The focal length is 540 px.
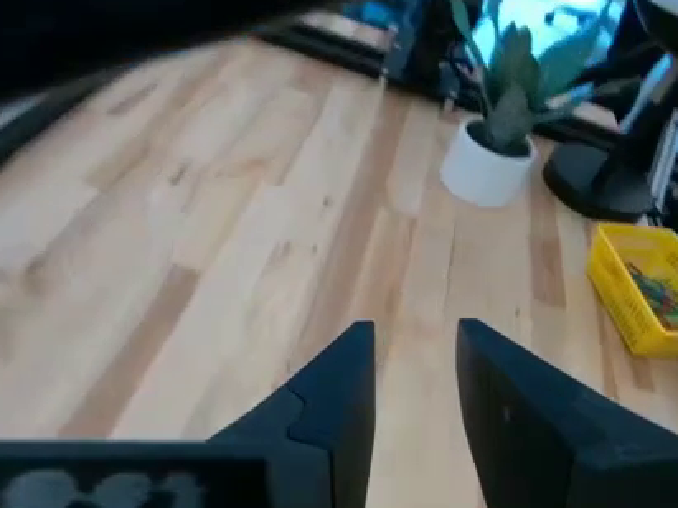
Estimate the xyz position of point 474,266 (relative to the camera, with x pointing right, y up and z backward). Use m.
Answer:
(0.147, -0.013, -0.571)

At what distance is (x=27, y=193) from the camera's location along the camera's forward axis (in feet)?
1.660

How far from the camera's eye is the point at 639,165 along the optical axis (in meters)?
0.782

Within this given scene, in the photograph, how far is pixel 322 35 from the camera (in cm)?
85.9

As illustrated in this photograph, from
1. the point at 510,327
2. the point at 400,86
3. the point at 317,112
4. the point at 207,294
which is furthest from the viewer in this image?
the point at 400,86

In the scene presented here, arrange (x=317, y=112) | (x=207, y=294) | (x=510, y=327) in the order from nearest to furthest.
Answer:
(x=207, y=294), (x=510, y=327), (x=317, y=112)

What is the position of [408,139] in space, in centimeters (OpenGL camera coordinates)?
(9.5, 15.6, -72.4)

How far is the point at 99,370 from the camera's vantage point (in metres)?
0.401

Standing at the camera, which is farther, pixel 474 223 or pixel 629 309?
pixel 474 223

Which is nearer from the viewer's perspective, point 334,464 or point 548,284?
point 334,464

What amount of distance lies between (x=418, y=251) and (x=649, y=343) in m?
0.247

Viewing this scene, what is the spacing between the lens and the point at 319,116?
2.338 feet

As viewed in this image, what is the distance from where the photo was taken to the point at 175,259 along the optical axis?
48.9cm

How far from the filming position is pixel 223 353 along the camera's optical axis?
1.418 ft

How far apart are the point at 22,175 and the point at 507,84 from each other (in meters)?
0.496

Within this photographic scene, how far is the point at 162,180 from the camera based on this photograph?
559mm

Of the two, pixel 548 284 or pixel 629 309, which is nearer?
pixel 629 309

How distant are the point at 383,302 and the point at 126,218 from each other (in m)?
0.253

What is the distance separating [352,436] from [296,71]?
774mm

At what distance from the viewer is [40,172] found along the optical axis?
528 mm

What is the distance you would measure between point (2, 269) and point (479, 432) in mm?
459

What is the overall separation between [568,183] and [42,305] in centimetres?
61.2

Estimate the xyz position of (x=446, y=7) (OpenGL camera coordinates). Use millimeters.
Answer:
(149, 341, -727)
